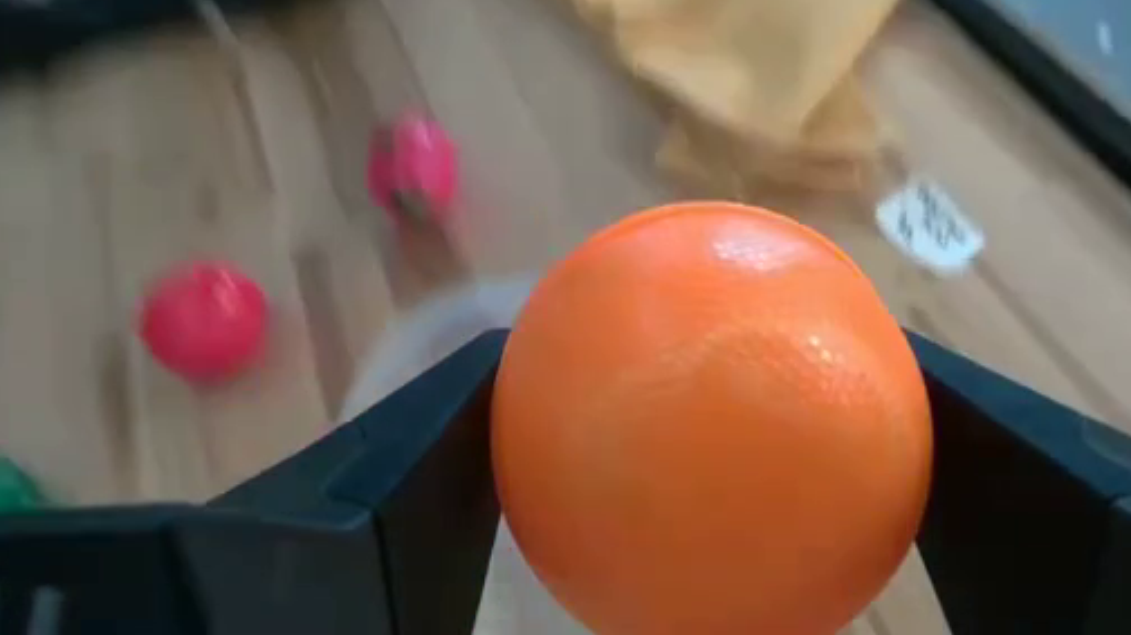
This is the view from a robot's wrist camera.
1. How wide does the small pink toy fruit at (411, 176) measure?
0.044 meters
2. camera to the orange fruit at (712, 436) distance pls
0.071 meters
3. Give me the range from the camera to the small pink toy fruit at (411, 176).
0.368 meters
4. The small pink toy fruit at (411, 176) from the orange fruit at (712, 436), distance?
0.324 meters
